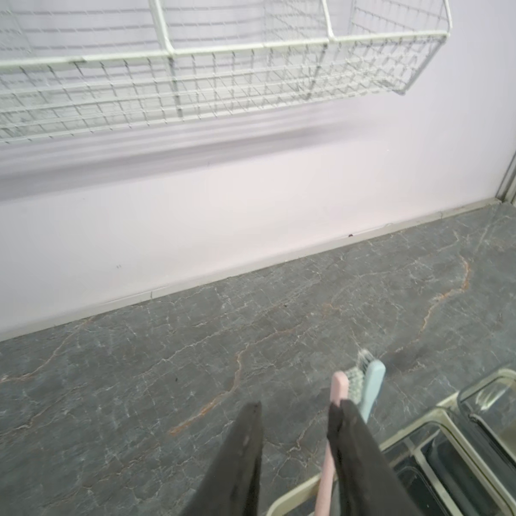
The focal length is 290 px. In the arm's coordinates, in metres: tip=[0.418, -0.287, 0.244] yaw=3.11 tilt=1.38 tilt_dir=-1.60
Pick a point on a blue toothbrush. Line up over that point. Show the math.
Blue toothbrush: at (372, 385)
Where the gripper would land: below the picture
Gap right in the picture ≈ 0.046 m
Gap up in the picture ≈ 0.042 m
Picture right, in the arm's axes = (cos(yaw), sin(yaw)) = (cos(3.11), sin(3.11)) = (-1.000, 0.032)
Picture up, in the arm's axes = (-sin(yaw), cos(yaw)) = (-0.032, -1.000)
Move = gap right × picture right + gap up × picture up = 0.046 × (-1.000, 0.032) + 0.042 × (-0.032, -1.000) = (-0.047, -0.041) m
New position = tip + move = (0.418, -0.287) + (-0.047, -0.041) = (0.371, -0.328) m
Length of the move = √((-0.047)² + (-0.041)²) = 0.062 m
Already lined up (within 0.02 m)? 0.062 ≥ 0.02, so no
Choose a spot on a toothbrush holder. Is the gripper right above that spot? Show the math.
Toothbrush holder: at (456, 433)
Where the gripper would land: below the picture
Gap right in the picture ≈ 0.120 m
Gap up in the picture ≈ 0.048 m
Picture right, in the arm's axes = (cos(yaw), sin(yaw)) = (cos(3.11), sin(3.11)) = (-1.000, 0.032)
Picture up, in the arm's axes = (-sin(yaw), cos(yaw)) = (-0.032, -1.000)
Move = gap right × picture right + gap up × picture up = 0.120 × (-1.000, 0.032) + 0.048 × (-0.032, -1.000) = (-0.122, -0.044) m
New position = tip + move = (0.418, -0.287) + (-0.122, -0.044) = (0.296, -0.331) m
Length of the move = √((-0.122)² + (-0.044)²) = 0.130 m
Lined up (within 0.02 m)? 0.130 ≥ 0.02, so no
